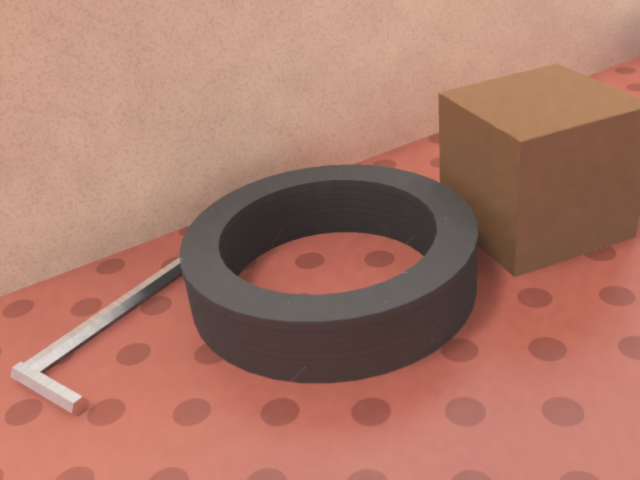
**depth of the block at <543, 164>
Options: 246 millimeters | 386 millimeters | 157 millimeters**
246 millimeters

**Does the camera see the point at <371, 122> at a greater distance than the point at <304, 298>?
Options: Yes | No**
Yes

**How far off is the hex key at <84, 335> from whoever took this picture?
Options: 118 millimeters | 55 millimeters | 255 millimeters | 25 millimeters**
255 millimeters

**Which of these two is further from the camera: the point at <546, 455>, the point at <359, 283>?
Options: the point at <546, 455> | the point at <359, 283>**
the point at <359, 283>

